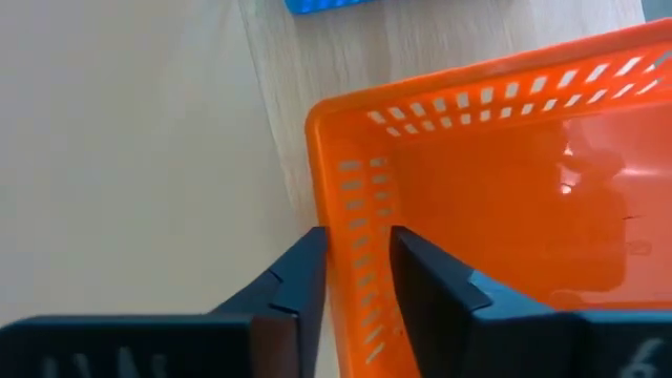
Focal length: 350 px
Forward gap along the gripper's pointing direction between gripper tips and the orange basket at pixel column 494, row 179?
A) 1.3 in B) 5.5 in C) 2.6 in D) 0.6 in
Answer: C
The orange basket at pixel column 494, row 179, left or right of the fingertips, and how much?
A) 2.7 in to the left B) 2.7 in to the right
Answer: B
